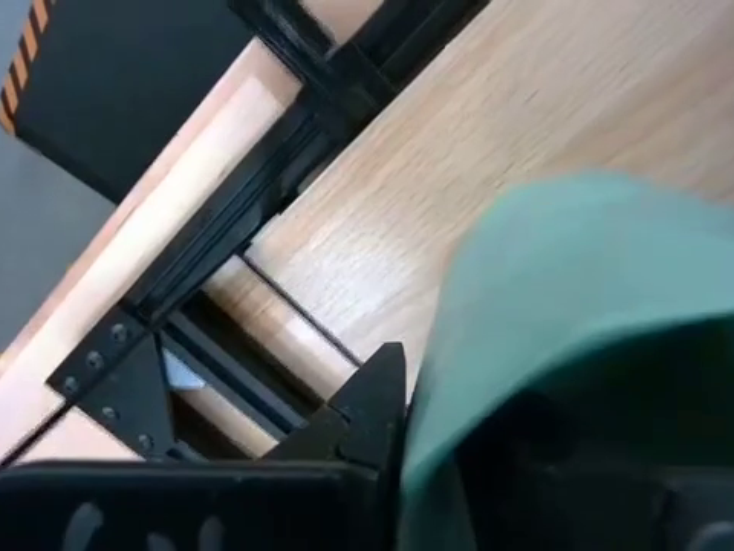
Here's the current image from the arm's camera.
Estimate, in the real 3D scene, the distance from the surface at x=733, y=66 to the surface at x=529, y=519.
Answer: Looks like 0.122 m.
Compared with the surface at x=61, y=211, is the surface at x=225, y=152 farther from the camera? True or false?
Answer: false
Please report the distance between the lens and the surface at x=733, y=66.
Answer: Approximately 0.119 m.
